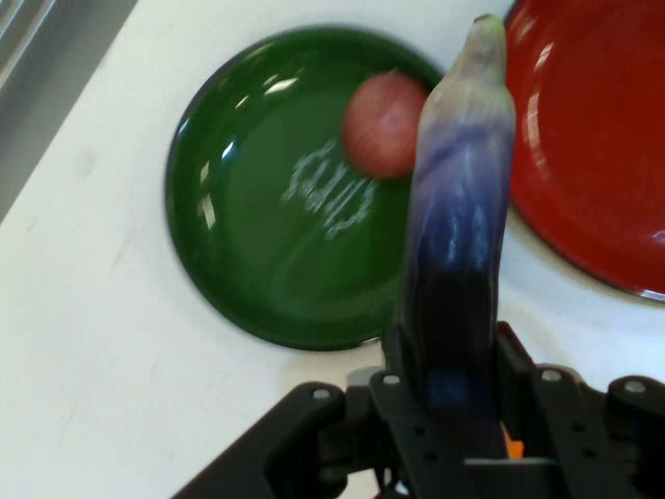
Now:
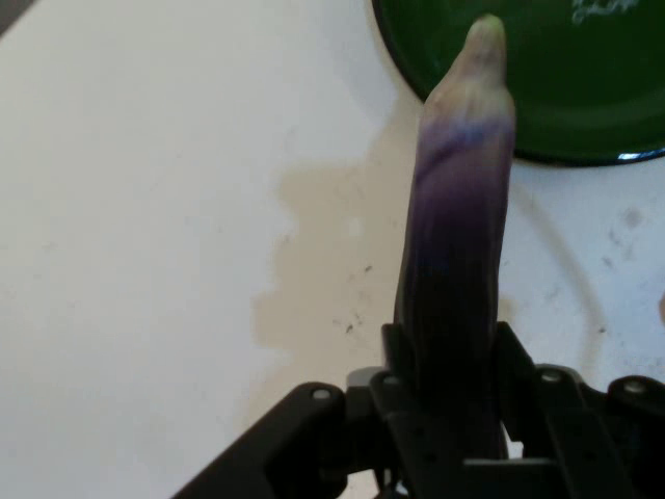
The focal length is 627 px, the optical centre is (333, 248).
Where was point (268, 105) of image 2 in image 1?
[129, 357]
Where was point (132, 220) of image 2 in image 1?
[44, 480]
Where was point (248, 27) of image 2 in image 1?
[102, 301]
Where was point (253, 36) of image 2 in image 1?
[106, 307]
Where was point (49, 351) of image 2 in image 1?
out of view
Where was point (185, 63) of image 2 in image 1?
[60, 341]
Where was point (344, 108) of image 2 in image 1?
[186, 344]
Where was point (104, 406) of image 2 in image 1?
out of view
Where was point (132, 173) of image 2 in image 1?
[36, 440]
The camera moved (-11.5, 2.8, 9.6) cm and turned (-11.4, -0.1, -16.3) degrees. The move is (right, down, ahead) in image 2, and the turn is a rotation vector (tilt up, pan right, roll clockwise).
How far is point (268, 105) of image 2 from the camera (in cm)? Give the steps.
Match in image 1: (129, 357)
Lens distortion: small
Without the rotation = (129, 357) rotated by (11.4, 0.1, 16.3) degrees = (127, 172)
Parallax in x = 127 - 268 = -141 px
Pixels from centre = 127 - 333 = -206 px
Depth = (focal length × move right - pixels from centre × move ahead) / parallax = (627 × (-11.5) - (-206) × 9.6) / (-141) = (-7210.5 - (-1977.6)) / (-141) = -5232.9 / (-141) = 37.1 cm
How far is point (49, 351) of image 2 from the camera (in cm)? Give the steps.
Match in image 1: out of view, so can't triangulate
Depth ≈ 41.6 cm
